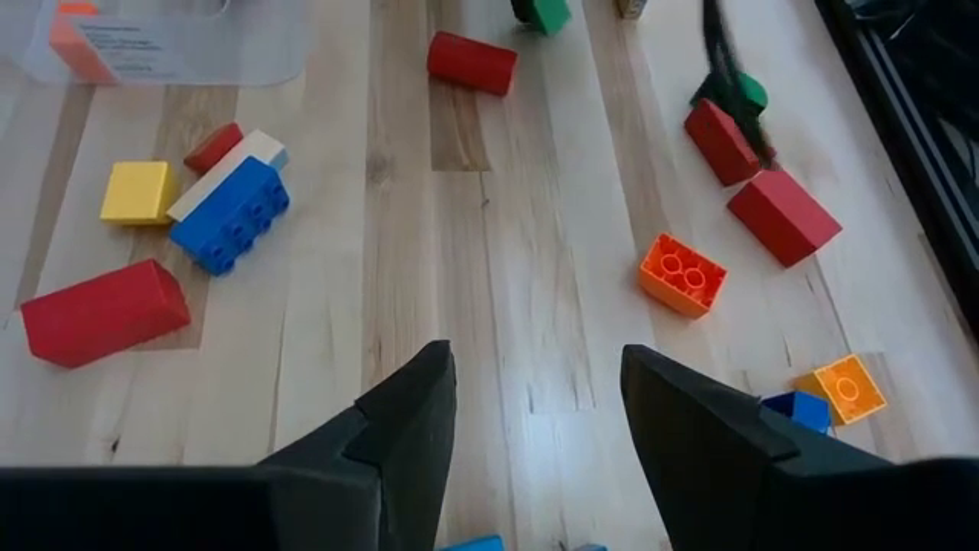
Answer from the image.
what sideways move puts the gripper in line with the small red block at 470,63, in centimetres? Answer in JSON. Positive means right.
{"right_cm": -3.0}
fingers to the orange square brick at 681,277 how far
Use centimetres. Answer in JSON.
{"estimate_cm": 22.0}
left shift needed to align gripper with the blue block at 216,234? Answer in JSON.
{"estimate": true}
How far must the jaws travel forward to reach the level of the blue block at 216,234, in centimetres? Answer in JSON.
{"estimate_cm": 16.4}
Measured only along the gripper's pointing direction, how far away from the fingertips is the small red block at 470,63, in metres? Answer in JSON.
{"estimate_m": 0.288}
